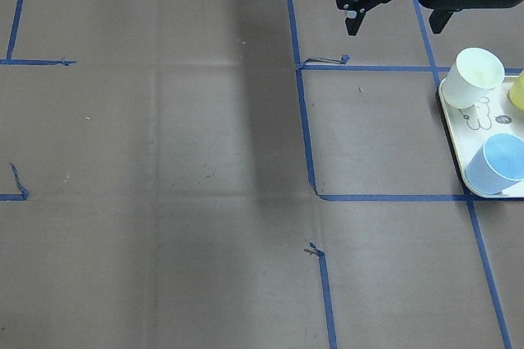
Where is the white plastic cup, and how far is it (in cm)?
(474, 72), 94.3 cm
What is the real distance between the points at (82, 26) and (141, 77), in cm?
14.9
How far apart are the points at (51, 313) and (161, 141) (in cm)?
29.5
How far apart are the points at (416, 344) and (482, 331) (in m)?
0.095
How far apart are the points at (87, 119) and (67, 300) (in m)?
0.276
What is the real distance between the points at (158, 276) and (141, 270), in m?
0.026
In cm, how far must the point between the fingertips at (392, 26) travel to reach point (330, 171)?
33.5
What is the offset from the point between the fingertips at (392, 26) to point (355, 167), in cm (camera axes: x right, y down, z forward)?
3.8, 17.7, 28.6
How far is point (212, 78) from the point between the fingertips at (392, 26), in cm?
39.6
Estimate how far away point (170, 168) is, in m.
0.879
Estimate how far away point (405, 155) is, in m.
0.908
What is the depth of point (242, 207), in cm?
85.4
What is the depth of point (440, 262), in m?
0.826
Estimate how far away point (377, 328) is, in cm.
77.5
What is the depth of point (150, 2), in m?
1.037
